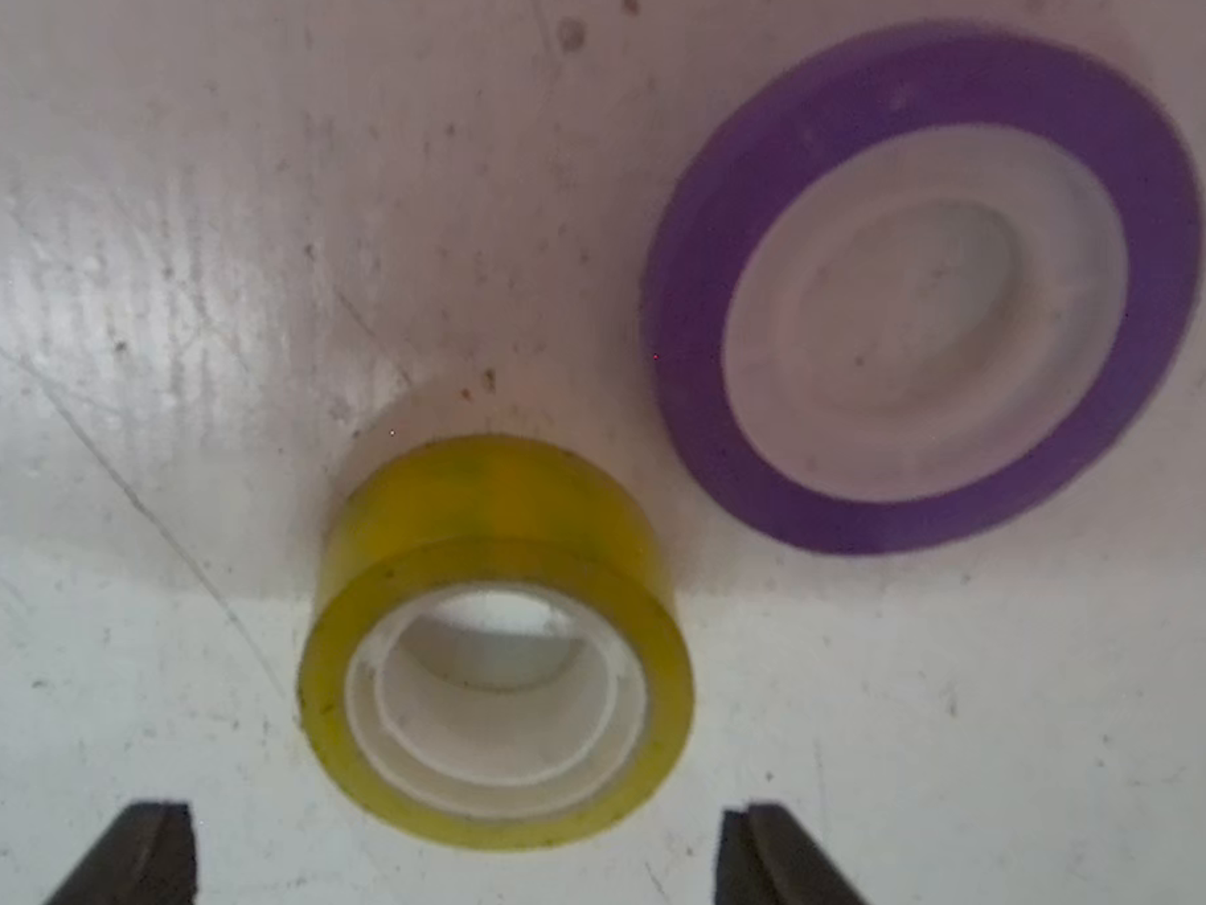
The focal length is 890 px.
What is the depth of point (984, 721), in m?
0.129
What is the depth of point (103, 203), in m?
0.094
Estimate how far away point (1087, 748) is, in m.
0.131
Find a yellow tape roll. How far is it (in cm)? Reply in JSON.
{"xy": [493, 680], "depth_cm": 12.4}
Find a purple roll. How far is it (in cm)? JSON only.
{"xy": [926, 257], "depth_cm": 9.6}
